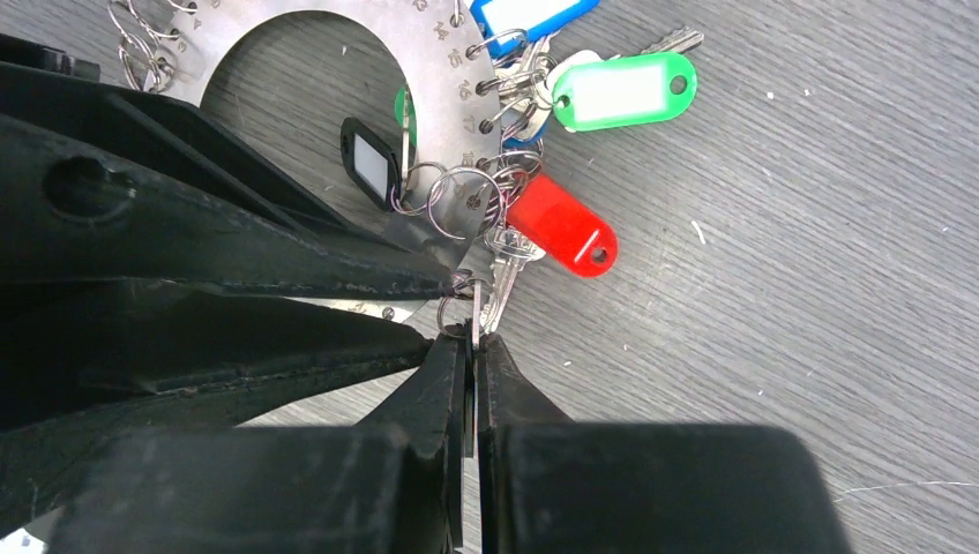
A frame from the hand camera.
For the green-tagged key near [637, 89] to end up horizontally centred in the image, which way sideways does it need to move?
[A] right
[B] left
B
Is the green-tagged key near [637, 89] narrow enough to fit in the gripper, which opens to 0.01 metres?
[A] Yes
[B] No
B
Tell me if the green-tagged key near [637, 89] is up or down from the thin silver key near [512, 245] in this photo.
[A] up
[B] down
A
